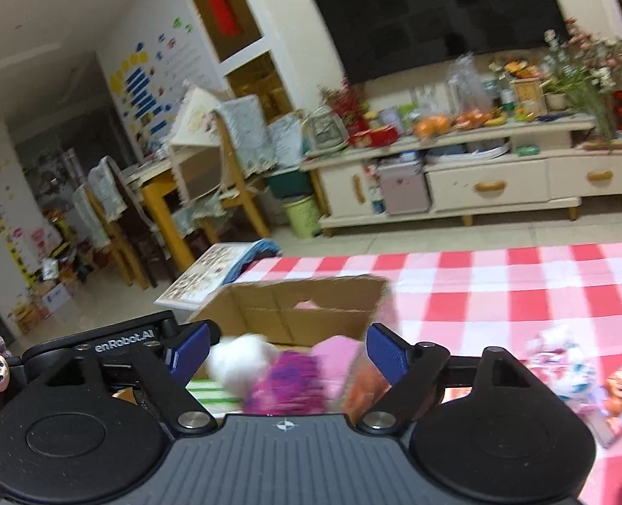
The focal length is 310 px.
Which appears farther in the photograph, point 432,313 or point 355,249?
point 355,249

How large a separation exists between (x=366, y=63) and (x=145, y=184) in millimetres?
1247

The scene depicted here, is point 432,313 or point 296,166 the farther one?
point 296,166

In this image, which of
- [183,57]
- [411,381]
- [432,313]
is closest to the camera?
[411,381]

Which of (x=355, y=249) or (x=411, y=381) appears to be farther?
(x=355, y=249)

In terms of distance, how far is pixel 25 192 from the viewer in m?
2.268

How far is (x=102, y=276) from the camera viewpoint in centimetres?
275.6

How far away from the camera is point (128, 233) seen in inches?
67.57

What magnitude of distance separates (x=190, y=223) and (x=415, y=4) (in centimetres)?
162.4

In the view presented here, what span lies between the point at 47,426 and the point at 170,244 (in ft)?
5.551

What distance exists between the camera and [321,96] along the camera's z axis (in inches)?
59.34

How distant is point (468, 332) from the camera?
290mm

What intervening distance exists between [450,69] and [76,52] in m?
3.035

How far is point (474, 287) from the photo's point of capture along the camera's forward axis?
34.6 centimetres

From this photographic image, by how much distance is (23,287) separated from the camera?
7.272ft

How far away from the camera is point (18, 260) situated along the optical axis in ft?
7.185

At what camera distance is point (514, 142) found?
989 millimetres

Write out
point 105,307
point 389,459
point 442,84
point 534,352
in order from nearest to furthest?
point 389,459 → point 534,352 → point 442,84 → point 105,307

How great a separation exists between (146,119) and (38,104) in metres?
1.785

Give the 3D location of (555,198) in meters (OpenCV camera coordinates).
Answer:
(0.952, -0.206, 0.951)

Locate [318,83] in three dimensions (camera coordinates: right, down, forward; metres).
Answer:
(0.049, -0.865, 1.474)

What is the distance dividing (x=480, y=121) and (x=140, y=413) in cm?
129.0

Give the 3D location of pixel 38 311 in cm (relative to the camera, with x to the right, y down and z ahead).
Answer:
(-264.2, 59.1, 222.8)
